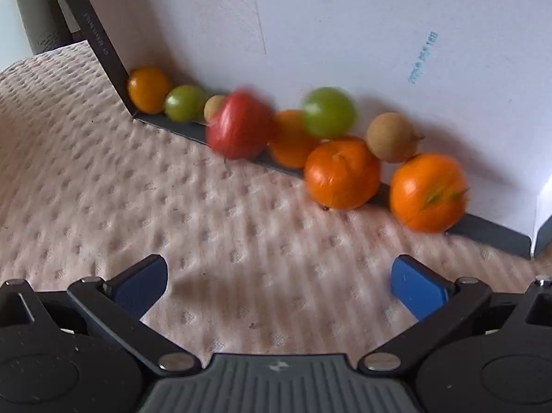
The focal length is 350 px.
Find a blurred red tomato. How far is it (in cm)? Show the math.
Location: (239, 125)
Edges: (222, 155), (261, 100)
Size in the image = sqrt((261 - 222)^2 + (155 - 100)^2) = 67 px
Physical size: about 3.8 cm
Distance = focal length * physical size / size in the image = 350 * 3.8 / 67 = 19.9 cm
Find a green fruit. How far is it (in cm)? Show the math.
Location: (184, 101)
Edges: (179, 122), (191, 85)
Size in the image = sqrt((191 - 179)^2 + (122 - 85)^2) = 39 px
Physical size: about 2.7 cm
Distance = focal length * physical size / size in the image = 350 * 2.7 / 39 = 24.2 cm
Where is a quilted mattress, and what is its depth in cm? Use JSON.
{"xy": [48, 188], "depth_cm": 20.9}
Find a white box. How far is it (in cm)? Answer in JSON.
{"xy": [374, 2], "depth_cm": 13.2}
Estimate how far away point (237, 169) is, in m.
0.215
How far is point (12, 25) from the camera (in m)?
1.160
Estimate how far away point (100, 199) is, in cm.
19.9
